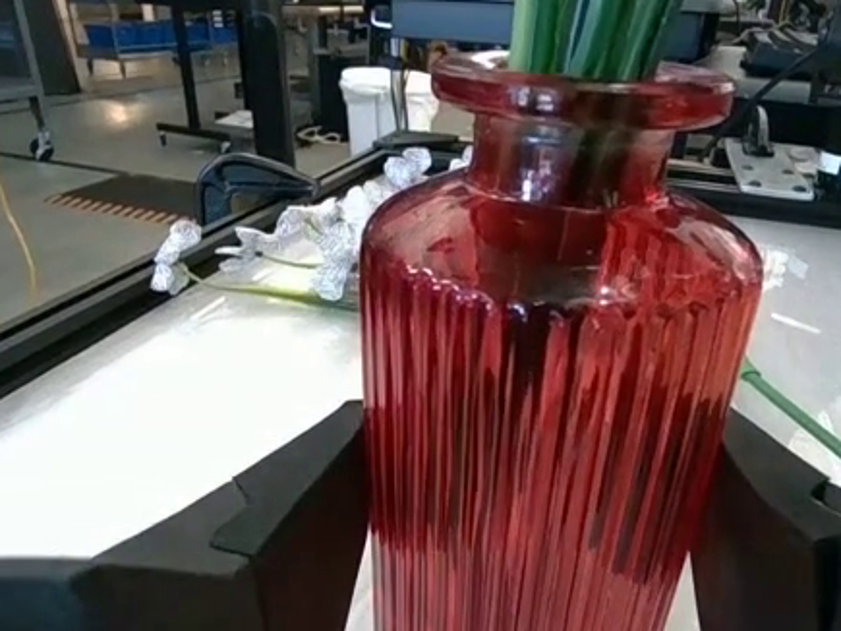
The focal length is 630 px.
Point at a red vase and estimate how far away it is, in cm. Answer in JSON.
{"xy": [553, 370], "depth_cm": 7.1}
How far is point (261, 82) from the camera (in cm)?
213.6
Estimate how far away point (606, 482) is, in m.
0.078
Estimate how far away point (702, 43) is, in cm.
72.1
